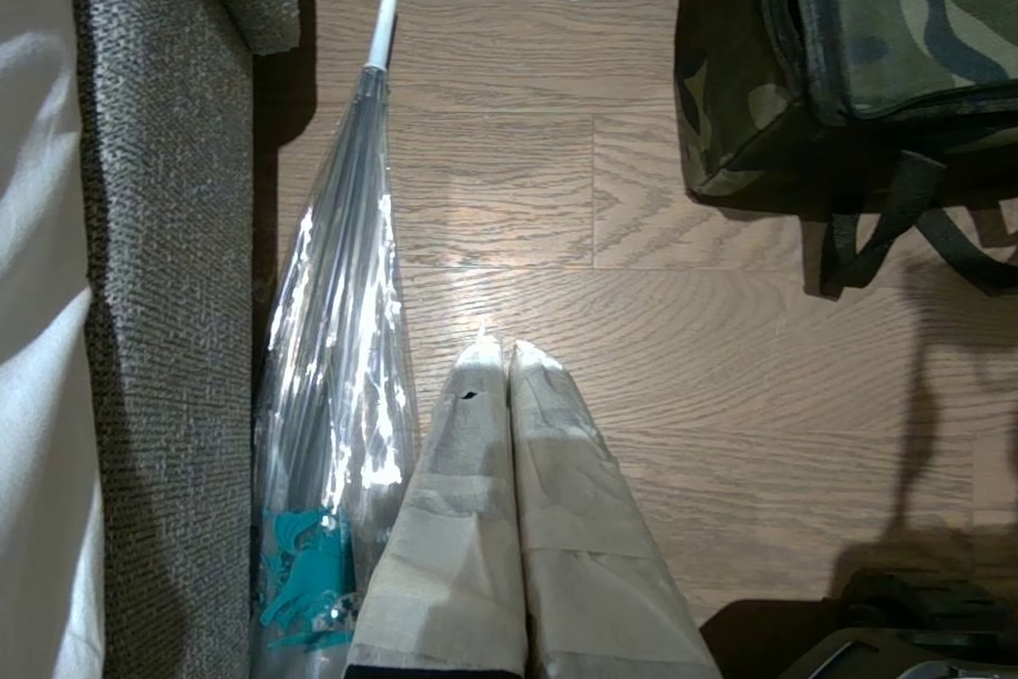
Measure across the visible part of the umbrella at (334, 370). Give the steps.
Real span ≈ 11.1 cm
Edge pixels: (265, 370), (409, 372)
Apparent span = √((409 − 265)² + (372 − 370)²) = 144 px
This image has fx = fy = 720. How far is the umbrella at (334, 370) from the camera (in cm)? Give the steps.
Distance = focal length × real span / apparent span = 720 × 11.1 / 144 = 55.5 cm
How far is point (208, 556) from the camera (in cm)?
39.0
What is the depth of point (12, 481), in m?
0.21
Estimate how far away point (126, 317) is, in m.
0.29
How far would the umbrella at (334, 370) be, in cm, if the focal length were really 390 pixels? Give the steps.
Distance = focal length × real span / apparent span = 390 × 11.1 / 144 = 30.1 cm
